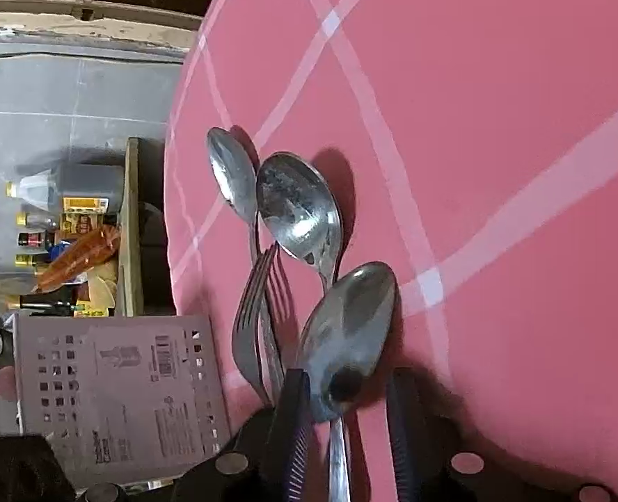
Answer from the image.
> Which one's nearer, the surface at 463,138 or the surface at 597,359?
The surface at 597,359
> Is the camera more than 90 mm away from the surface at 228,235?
Yes
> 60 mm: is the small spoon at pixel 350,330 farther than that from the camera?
Yes
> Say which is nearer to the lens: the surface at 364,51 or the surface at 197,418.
The surface at 364,51
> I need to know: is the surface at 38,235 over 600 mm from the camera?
Yes
